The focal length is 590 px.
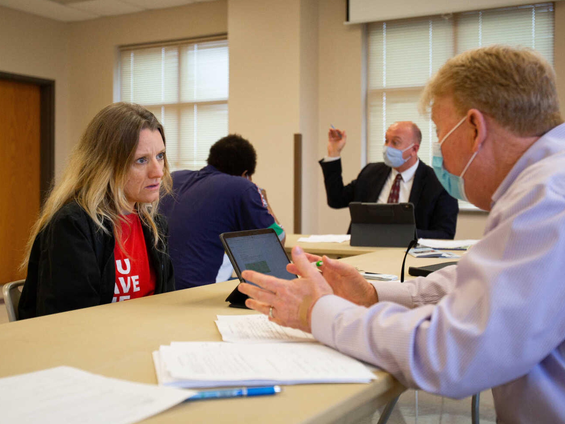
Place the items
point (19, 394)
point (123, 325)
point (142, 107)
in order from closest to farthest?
point (19, 394) < point (123, 325) < point (142, 107)

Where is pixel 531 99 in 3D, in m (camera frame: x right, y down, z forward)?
(0.43, -0.19, 1.03)

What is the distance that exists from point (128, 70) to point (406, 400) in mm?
5307

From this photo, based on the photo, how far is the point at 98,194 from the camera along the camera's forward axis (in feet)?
5.64

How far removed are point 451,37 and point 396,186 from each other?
215cm

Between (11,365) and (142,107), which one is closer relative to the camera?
(11,365)

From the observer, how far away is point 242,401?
0.82m

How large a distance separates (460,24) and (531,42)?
63cm

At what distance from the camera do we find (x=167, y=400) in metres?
0.79

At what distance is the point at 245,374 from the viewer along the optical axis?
2.91 ft

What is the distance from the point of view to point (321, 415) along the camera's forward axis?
0.79 meters

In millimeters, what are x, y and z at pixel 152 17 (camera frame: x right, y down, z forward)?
(-1434, -2145, 6490)

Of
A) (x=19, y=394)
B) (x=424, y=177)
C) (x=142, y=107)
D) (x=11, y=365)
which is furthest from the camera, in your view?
(x=424, y=177)

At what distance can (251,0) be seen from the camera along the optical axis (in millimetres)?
5669

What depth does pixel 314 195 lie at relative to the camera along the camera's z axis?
5.88 metres

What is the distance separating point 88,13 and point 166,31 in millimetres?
935

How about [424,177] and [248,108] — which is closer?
[424,177]

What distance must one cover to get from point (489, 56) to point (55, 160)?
655 cm

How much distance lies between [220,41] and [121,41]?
4.18 feet

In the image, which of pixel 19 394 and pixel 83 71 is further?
pixel 83 71

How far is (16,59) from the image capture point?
6.40 meters

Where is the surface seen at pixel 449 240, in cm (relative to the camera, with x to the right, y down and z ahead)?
(94, 16, 336)

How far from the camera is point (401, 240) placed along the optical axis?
3.08 metres
